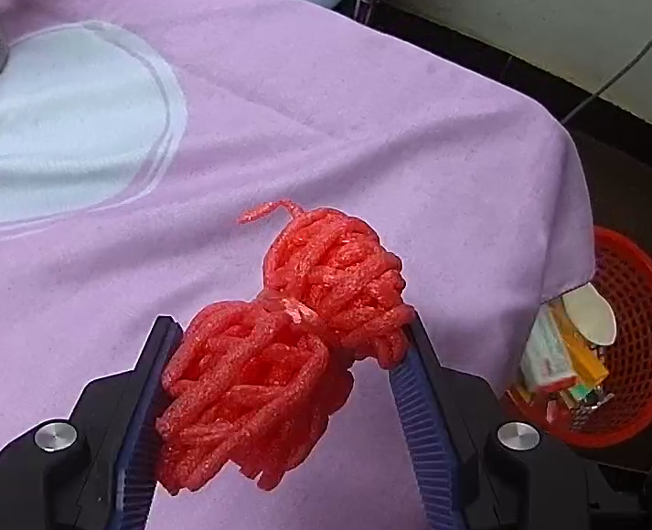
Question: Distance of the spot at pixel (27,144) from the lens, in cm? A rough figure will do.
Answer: roughly 26 centimetres

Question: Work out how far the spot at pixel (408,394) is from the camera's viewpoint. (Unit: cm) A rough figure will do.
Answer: roughly 11 centimetres

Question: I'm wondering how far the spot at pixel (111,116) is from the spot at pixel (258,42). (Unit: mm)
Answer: roughly 90 millimetres

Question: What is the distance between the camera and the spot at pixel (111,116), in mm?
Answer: roughly 270 millimetres

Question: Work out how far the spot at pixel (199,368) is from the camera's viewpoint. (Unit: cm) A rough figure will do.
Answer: roughly 10 centimetres

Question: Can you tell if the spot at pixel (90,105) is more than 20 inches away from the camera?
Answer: no

